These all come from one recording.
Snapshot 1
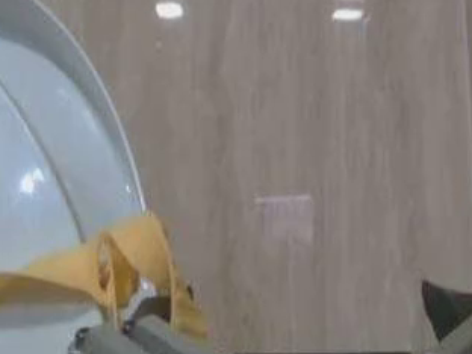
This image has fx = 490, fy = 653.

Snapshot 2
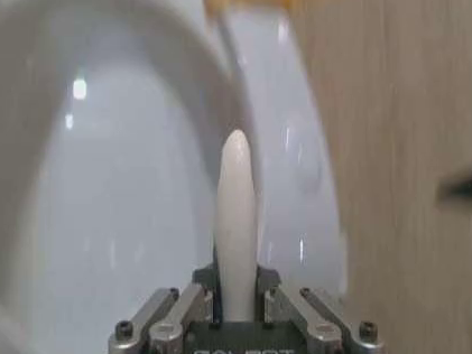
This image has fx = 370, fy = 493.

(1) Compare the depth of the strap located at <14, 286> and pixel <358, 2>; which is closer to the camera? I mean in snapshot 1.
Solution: The strap located at <14, 286>.
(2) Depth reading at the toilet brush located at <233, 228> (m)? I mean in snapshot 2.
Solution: Around 0.165 m.
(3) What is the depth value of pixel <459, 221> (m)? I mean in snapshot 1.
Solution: Around 0.551 m.
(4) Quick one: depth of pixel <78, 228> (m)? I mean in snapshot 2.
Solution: Around 0.307 m.
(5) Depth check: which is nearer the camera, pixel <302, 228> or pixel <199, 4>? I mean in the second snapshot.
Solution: Pixel <302, 228>.
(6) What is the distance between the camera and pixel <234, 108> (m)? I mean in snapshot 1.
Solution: Around 0.588 m.
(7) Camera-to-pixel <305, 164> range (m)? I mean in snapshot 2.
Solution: Around 0.293 m.
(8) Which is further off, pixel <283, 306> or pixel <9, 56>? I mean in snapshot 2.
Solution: Pixel <9, 56>.
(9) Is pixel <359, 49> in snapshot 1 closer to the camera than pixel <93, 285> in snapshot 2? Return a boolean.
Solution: False
